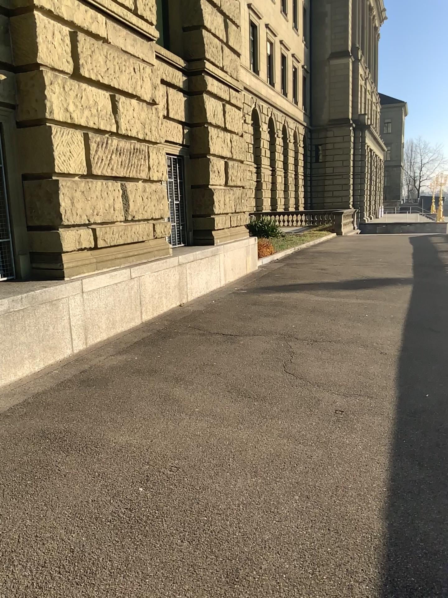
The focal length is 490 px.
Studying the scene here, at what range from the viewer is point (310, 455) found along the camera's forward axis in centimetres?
295

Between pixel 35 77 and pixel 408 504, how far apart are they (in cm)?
474

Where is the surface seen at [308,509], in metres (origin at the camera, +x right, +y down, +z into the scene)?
(0.42, 1.07, 2.44)

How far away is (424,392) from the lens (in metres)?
3.76

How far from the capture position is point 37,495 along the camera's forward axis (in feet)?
8.36

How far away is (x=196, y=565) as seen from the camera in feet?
6.82

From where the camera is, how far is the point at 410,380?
13.4 ft

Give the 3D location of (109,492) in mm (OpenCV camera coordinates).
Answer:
(-586, 1036, 2559)

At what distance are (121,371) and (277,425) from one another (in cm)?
166

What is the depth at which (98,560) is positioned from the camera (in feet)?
6.84

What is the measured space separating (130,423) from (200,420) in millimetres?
477

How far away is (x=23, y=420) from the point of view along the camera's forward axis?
3408 millimetres

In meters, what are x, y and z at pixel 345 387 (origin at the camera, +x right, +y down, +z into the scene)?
(0.99, 0.77, 4.00)

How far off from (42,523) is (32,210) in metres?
3.37

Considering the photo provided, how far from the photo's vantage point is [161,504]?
97.0 inches

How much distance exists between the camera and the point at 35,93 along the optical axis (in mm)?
4750

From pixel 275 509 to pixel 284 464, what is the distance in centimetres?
43

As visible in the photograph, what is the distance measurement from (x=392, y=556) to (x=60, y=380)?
2.96 metres
